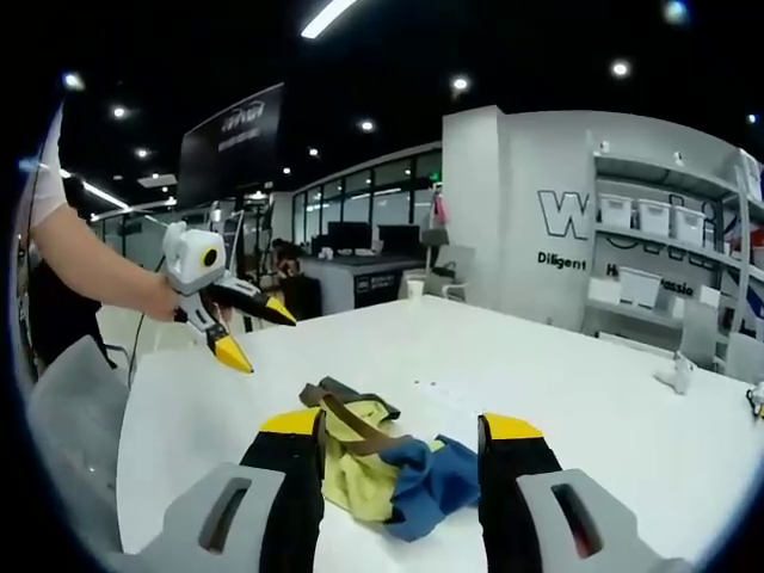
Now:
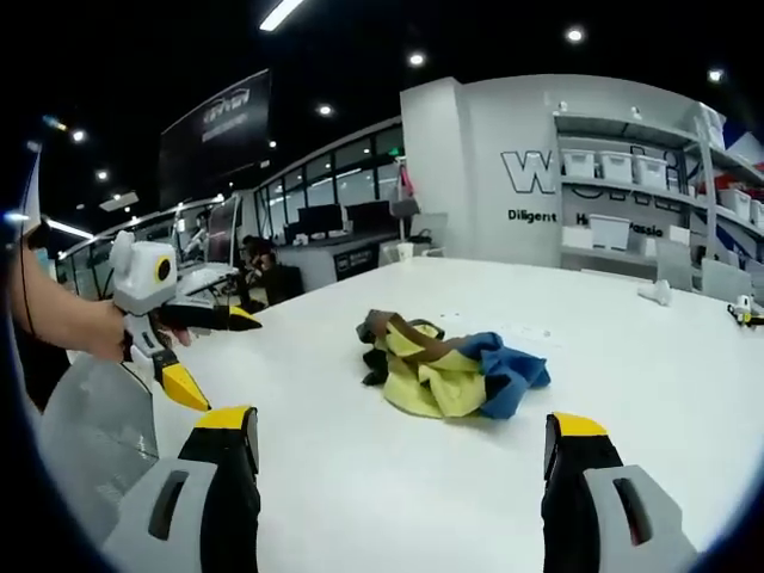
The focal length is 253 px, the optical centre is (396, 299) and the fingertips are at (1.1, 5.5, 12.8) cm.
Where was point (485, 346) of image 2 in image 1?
[408, 460]
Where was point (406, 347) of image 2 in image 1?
[340, 429]
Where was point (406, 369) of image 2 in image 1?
[337, 449]
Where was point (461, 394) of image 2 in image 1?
[375, 497]
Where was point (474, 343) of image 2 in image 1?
[397, 453]
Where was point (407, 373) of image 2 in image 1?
[337, 453]
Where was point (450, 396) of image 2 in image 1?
[363, 495]
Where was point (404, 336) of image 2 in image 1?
[338, 416]
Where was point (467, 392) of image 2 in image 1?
[382, 497]
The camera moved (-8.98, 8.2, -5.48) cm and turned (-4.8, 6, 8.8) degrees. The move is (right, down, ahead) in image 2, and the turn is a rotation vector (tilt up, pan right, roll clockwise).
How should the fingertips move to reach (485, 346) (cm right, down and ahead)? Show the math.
In image 1: (408, 460)
Lens distortion: too large to triangulate
Depth by eye: about 27.8 cm
Right of the camera: about 10.4 cm
Down from the camera: about 5.5 cm
Offset = (right, down, depth) - fingertips = (10.4, 5.5, 27.8) - (1.1, 5.5, 12.8) = (9.3, 0.0, 15.0) cm
If I closed now, would that point be between the fingertips? no
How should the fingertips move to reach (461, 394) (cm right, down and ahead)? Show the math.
In image 1: (375, 497)
Lens distortion: large, but it has little effect on this depth
With the camera's turn undone = (375, 497) rotated by (4.8, -6, -8.8) degrees = (378, 469)
Parallax in x = 378 - 461 = -83 px
Pixels from centre = 378 - 396 = -18 px
Depth = (focal length * move right - pixels from centre * move ahead) / parallax = (253 * (-8.98) - (-18) * (-5.48)) / (-83) = (-2271.94 - 98.64) / (-83) = -2370.58 / (-83) = 28.6 cm
Right of the camera: about 7.9 cm
Down from the camera: about 11.6 cm
Offset = (right, down, depth) - fingertips = (7.9, 11.6, 28.6) - (1.1, 5.5, 12.8) = (6.8, 6.1, 15.8) cm
If I closed now, would that point be between the fingertips? no
